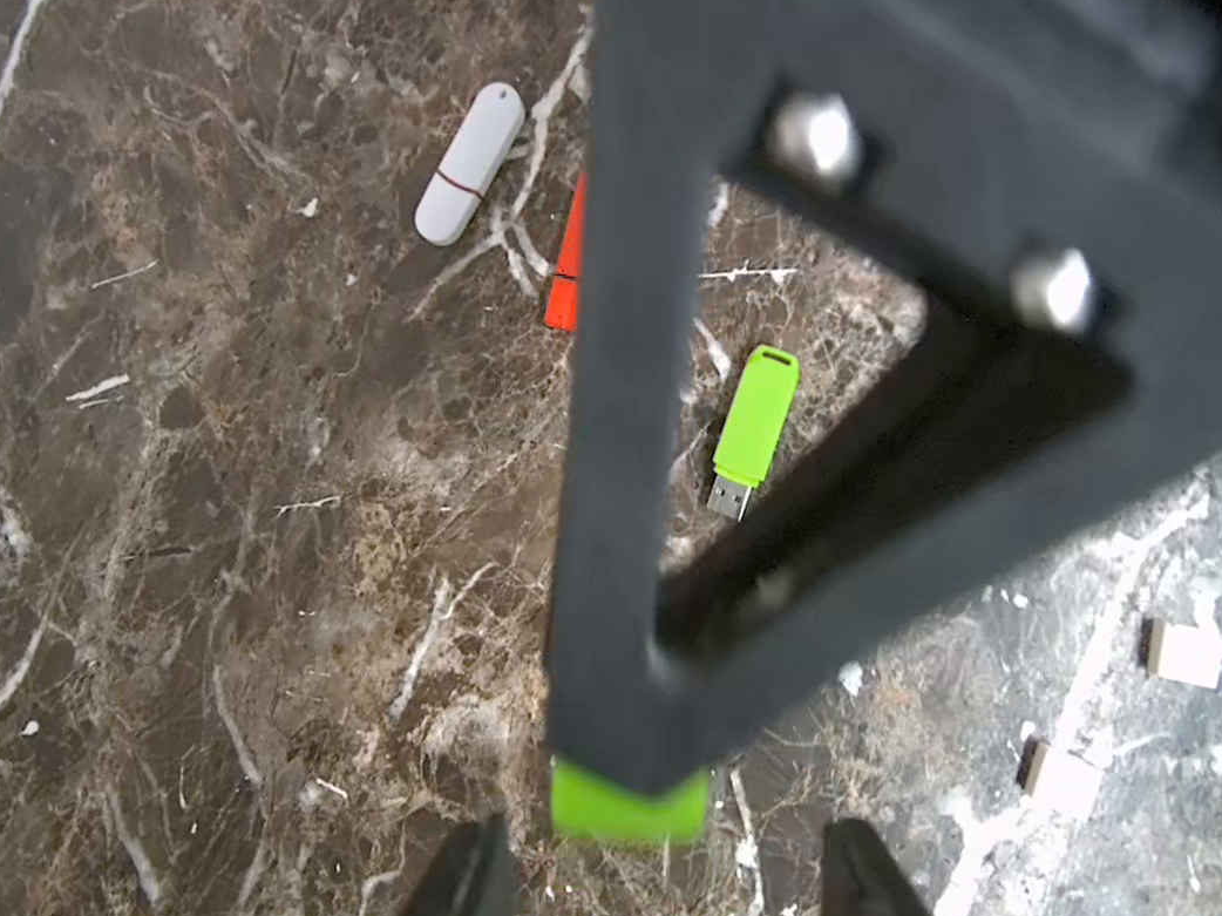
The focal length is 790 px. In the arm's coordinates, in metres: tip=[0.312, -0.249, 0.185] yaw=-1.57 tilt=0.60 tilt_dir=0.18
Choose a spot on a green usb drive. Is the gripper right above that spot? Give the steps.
Green usb drive: pixel (768, 374)
Where the gripper would land: (723, 641)
Error right in the picture: about 0.016 m
Error up in the picture: about 0.084 m
Picture right, in the arm's axes = (cos(yaw), sin(yaw)) = (cos(-1.57), sin(-1.57)) = (0.001, -1.000)
Picture up, in the arm's axes = (-sin(yaw), cos(yaw)) = (1.000, 0.001)
Move = error right * picture right + error up * picture up = 0.016 * (0.001, -1.000) + 0.084 * (1.000, 0.001) = (0.084, -0.016) m
New position = tip + move = (0.312, -0.249) + (0.084, -0.016) = (0.396, -0.265) m
Distance to move = sqrt(0.084^2 + (-0.016)^2) = 0.086 m
Lined up (within 0.02 m)? 0.086 >= 0.02, so no
